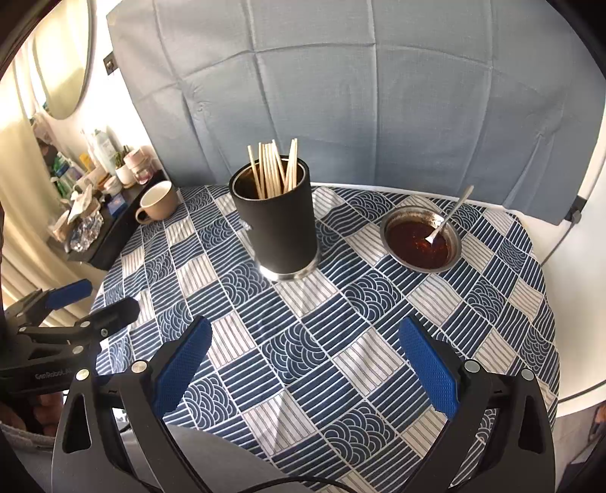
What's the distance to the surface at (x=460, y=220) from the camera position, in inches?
Maybe 15.9 inches.

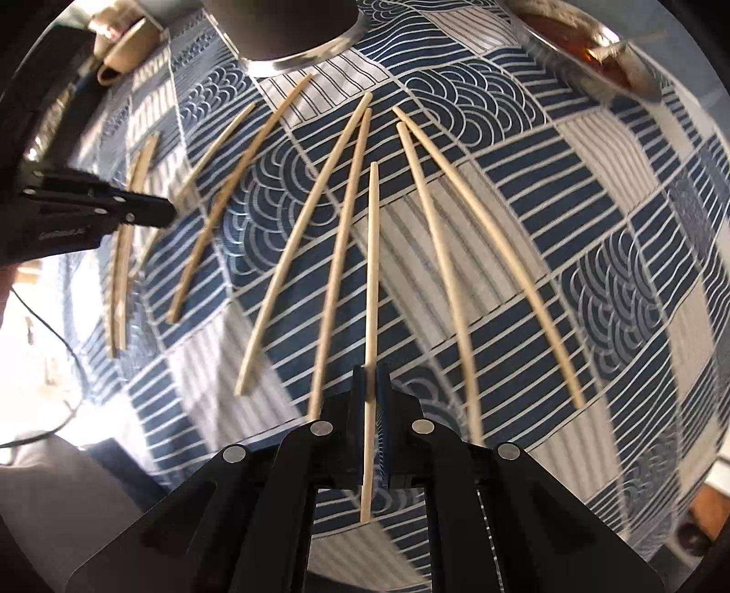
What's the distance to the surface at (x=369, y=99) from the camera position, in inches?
Maybe 5.3 inches.

